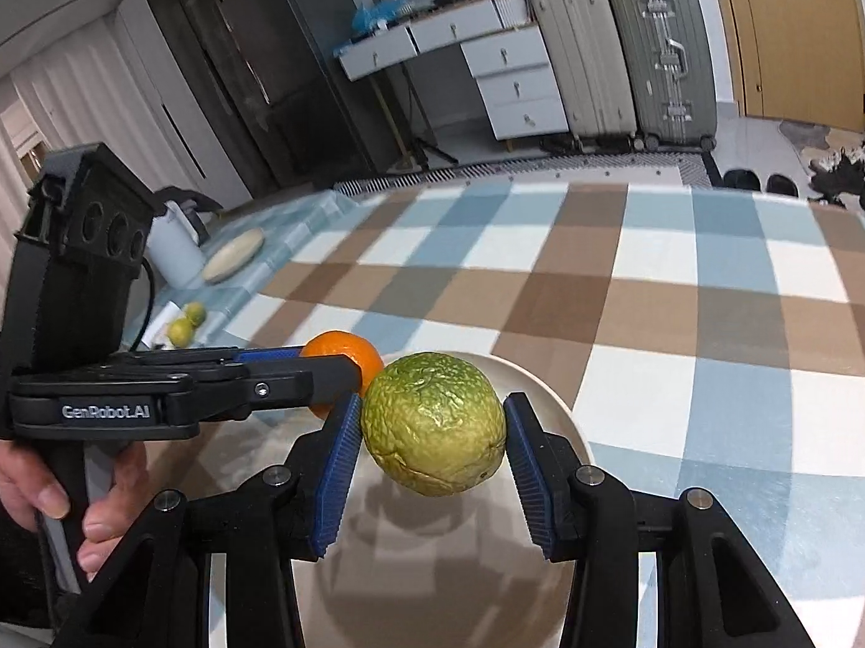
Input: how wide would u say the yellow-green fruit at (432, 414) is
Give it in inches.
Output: 1.6 inches
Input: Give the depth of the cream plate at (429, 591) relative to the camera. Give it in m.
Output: 0.145 meters
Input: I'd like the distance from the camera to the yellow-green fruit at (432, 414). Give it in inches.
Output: 4.0 inches
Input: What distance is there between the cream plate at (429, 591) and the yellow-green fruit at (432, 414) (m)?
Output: 0.113 meters
